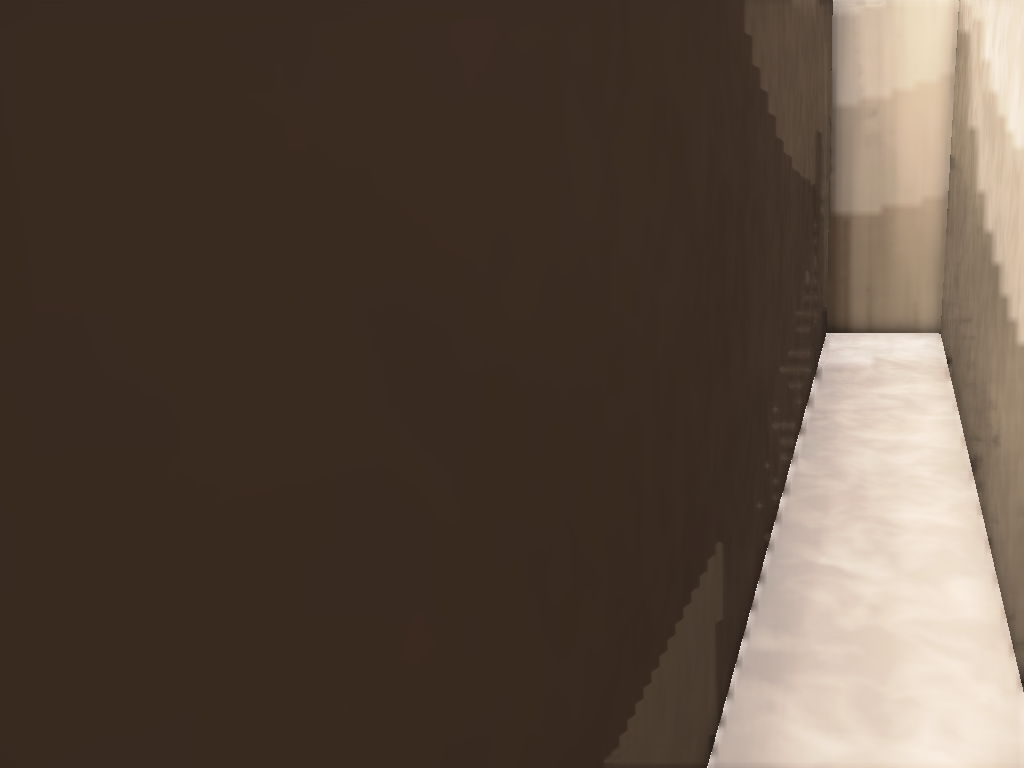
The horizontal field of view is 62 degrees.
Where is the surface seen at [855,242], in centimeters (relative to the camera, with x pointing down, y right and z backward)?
(-22.6, 55.0, -136.5)

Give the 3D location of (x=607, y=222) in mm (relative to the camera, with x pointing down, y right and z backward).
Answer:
(-52, 31, -275)

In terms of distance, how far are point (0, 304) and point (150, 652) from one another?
4.6 cm

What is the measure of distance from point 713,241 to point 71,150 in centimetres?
39.0

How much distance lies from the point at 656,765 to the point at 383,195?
0.303m

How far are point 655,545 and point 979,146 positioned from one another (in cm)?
74.9

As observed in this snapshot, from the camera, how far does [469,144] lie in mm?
182

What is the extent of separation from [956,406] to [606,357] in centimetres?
89.9

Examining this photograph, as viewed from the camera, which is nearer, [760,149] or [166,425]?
[166,425]

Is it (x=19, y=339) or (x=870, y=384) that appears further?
(x=870, y=384)

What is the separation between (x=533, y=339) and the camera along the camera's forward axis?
220 millimetres

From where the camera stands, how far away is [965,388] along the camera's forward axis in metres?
0.936

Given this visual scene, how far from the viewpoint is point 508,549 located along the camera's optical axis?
20.9 cm

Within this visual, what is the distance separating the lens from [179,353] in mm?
109

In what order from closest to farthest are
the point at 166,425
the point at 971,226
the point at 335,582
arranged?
the point at 166,425, the point at 335,582, the point at 971,226

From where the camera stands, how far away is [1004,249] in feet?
2.211

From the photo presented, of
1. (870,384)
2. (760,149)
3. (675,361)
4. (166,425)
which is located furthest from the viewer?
(870,384)

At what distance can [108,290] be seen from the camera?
0.099m

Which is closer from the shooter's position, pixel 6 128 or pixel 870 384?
pixel 6 128

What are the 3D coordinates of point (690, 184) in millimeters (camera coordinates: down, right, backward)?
(-91, 82, -391)

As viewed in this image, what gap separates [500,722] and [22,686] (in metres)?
0.138

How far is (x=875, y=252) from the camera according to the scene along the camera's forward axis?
1358 millimetres

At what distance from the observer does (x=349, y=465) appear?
0.145 meters
